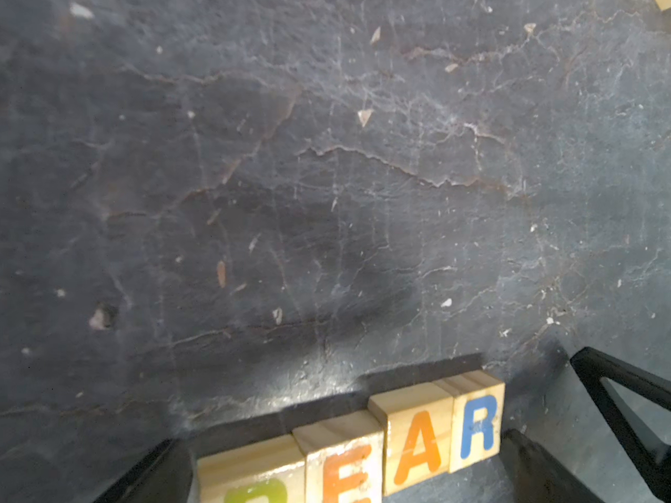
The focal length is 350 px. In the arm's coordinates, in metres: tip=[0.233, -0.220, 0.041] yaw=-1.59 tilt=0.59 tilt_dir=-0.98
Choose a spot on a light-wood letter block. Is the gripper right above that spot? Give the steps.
Light-wood letter block: pixel (251, 478)
Going straight down, the gripper lands at: (305, 407)
Gap right in the picture ≈ -0.023 m
Gap up in the picture ≈ -0.007 m
Picture right, in the arm's axes = (cos(yaw), sin(yaw)) = (cos(-1.59), sin(-1.59)) = (-0.019, -1.000)
Picture up, in the arm's axes = (-sin(yaw), cos(yaw)) = (1.000, -0.019)
Move = gap right · picture right + gap up · picture up = -0.023 · (-0.019, -1.000) + (-0.007) · (1.000, -0.019) = (-0.007, 0.023) m
Target = tip + move = (0.233, -0.220) + (-0.007, 0.023) = (0.226, -0.197) m
Length of the move = √((-0.007)² + 0.023²) = 0.024 m
Lined up (within 0.02 m)? 0.024 ≥ 0.02, so no
